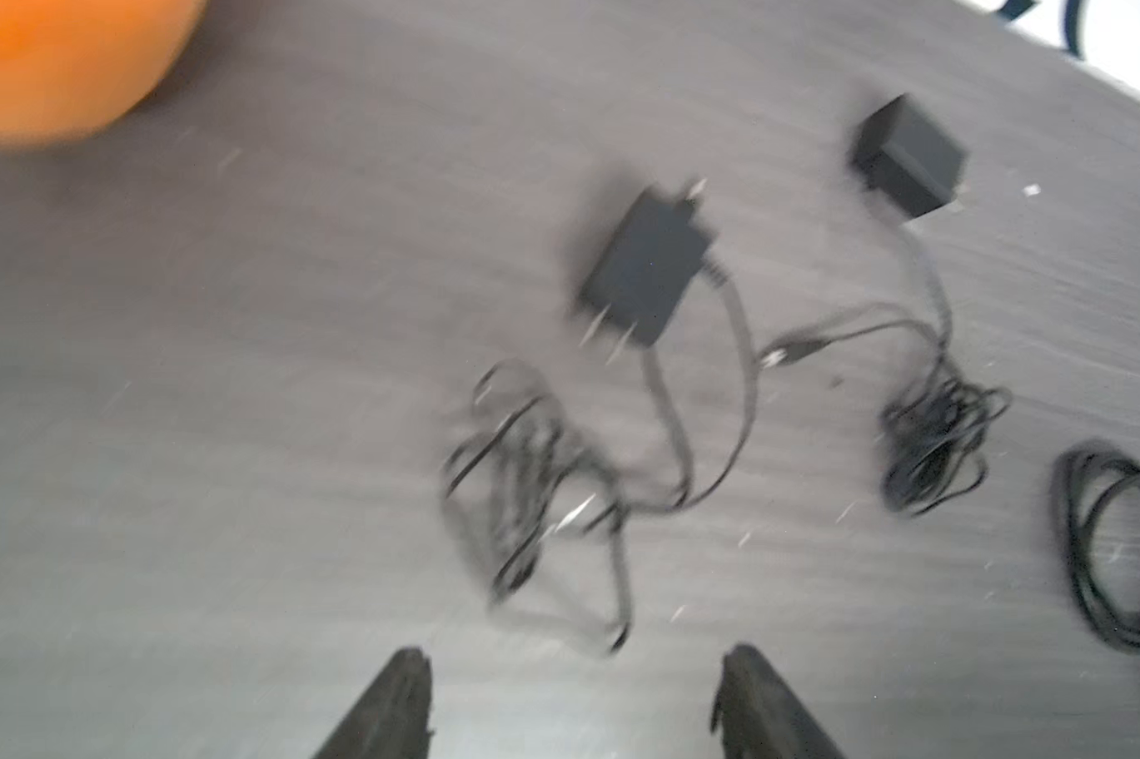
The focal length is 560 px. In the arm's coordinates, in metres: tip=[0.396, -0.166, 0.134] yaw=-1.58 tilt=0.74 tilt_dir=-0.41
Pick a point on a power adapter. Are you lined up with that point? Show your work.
Power adapter: at (648, 275)
Where the gripper would land if lowered straight down: (453, 580)
Offset right in the image ≈ 0.073 m
Offset up in the image ≈ 0.112 m
Image right, in the arm's axes = (cos(yaw), sin(yaw)) = (cos(-1.58), sin(-1.58)) = (-0.009, -1.000)
Image up, in the arm's axes = (-sin(yaw), cos(yaw)) = (1.000, -0.009)
Move = offset right * image right + offset up * image up = 0.073 * (-0.009, -1.000) + 0.112 * (1.000, -0.009) = (0.111, -0.074) m
New position = tip + move = (0.396, -0.166) + (0.111, -0.074) = (0.507, -0.240) m
Length of the move = sqrt(0.111^2 + (-0.074)^2) = 0.133 m
Lined up (within 0.02 m)? 0.133 >= 0.02, so no
